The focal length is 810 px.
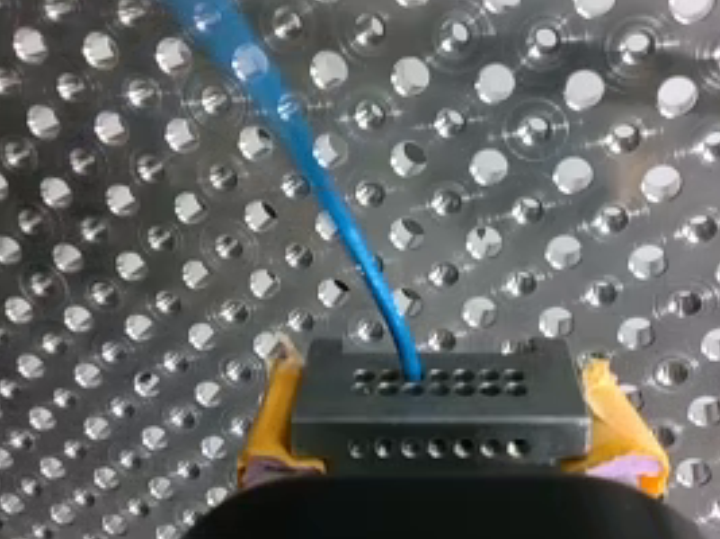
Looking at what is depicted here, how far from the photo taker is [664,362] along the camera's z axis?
0.202 m

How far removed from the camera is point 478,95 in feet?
0.615

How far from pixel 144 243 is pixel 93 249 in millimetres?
17

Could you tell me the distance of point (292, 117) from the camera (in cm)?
20.3

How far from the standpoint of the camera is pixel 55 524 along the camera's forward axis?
294 mm

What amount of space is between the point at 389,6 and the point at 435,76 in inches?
0.73

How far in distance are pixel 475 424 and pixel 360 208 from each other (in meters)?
0.103

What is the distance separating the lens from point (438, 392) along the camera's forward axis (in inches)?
4.75

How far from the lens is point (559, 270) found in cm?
20.0

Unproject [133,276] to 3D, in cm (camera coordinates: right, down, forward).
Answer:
(-6.4, 0.2, 23.9)

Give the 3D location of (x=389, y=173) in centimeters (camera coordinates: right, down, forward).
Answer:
(0.7, -2.4, 20.2)

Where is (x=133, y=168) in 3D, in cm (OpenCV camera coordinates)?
(-6.0, -2.7, 22.3)

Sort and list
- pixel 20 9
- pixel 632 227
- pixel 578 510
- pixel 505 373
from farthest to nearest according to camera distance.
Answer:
pixel 20 9
pixel 632 227
pixel 505 373
pixel 578 510

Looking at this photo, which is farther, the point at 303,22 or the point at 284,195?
the point at 284,195

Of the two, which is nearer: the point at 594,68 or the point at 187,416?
the point at 594,68

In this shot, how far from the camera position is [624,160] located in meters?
0.184

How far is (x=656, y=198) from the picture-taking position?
0.185 m

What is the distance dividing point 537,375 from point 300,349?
0.385 ft

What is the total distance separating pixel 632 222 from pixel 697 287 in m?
0.023

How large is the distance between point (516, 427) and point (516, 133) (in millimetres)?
94

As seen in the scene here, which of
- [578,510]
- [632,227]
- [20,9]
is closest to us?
[578,510]

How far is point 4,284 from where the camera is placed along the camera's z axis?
254 mm
